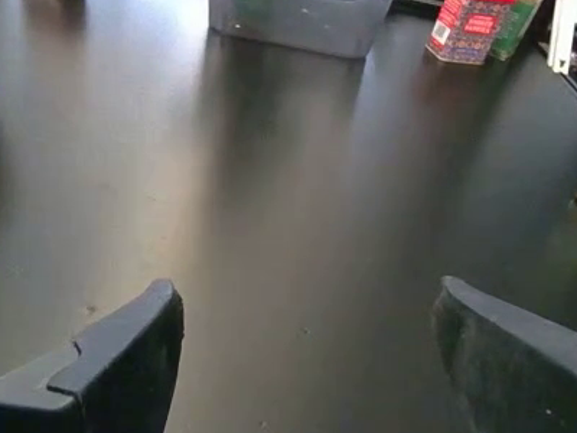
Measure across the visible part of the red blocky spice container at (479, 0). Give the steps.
Actual size ≈ 8.0 cm
Edge pixels: (440, 10), (495, 32)
Size in the image = √((495 - 440)² + (32 - 10)²) = 59 px
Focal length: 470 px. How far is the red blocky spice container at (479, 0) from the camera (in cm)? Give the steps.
Depth = focal length × actual size / size in the image = 470 × 8.0 / 59 = 63.7 cm
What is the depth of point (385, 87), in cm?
55.2
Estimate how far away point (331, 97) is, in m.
0.504
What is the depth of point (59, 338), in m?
0.245
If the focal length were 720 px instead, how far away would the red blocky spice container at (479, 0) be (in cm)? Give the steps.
Depth = focal length × actual size / size in the image = 720 × 8.0 / 59 = 97.6 cm
